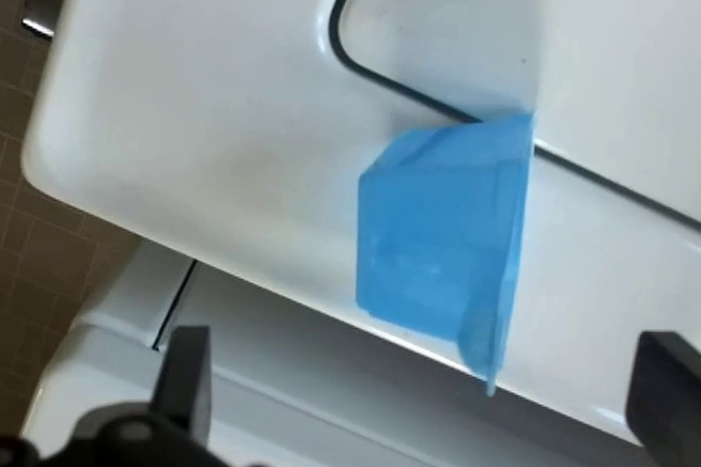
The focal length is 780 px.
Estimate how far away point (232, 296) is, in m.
0.412
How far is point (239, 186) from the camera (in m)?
0.281
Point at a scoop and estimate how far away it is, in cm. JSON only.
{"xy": [441, 232], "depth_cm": 21.3}
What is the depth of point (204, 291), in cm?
40.9
